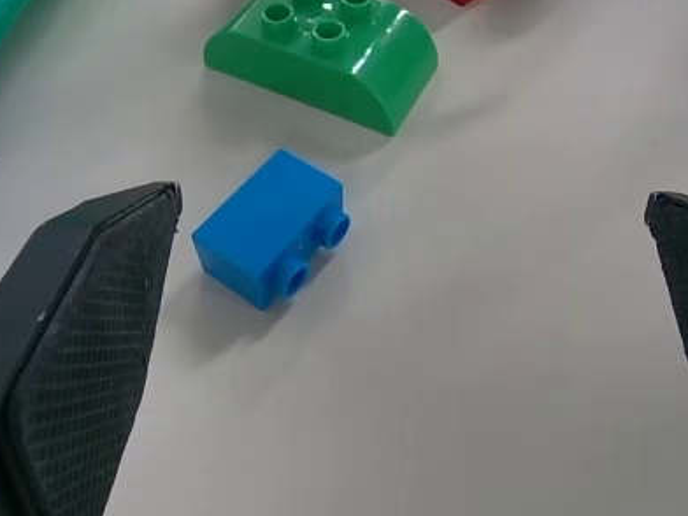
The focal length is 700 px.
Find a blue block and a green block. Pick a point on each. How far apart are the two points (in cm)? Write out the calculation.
Blue block: pixel (258, 239), depth: about 15.1 cm
Green block: pixel (329, 46), depth: about 18.4 cm
Gap across the image: about 5.0 cm
Depth gap = 18.4 - 15.1 = 3.3 cm
Total distance = sqrt(gap across the image^2 + depth gap^2) = sqrt(5.0^2 + 3.3^2) = 6.0 cm
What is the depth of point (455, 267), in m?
0.158
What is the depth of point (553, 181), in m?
0.173
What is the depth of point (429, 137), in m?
0.186
